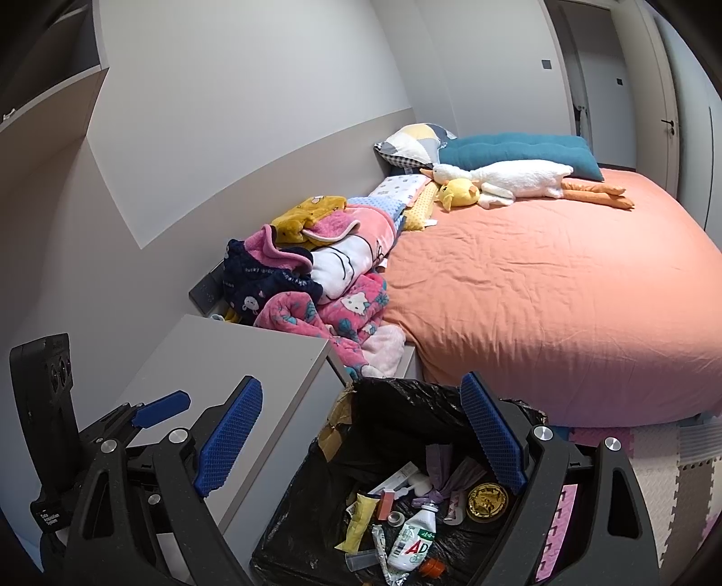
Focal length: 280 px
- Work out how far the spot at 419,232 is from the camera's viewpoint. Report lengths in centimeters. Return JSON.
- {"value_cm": 115.3}
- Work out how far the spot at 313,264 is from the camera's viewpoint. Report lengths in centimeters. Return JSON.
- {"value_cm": 73.9}
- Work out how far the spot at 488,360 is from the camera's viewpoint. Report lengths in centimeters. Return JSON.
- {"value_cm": 68.2}
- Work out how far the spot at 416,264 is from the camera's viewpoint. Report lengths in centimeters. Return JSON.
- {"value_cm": 97.8}
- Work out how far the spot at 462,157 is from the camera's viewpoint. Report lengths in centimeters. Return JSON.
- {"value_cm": 143.8}
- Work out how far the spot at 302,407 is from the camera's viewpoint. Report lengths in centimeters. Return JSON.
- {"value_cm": 36.0}
